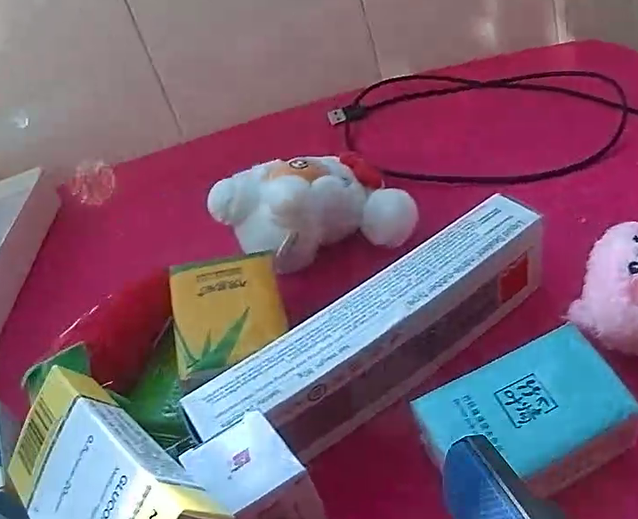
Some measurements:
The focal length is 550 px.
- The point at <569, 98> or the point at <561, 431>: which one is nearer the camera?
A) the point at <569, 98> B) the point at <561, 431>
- B
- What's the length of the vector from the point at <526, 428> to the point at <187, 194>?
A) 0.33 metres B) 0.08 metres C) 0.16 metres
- A
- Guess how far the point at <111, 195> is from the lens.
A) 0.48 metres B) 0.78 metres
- A
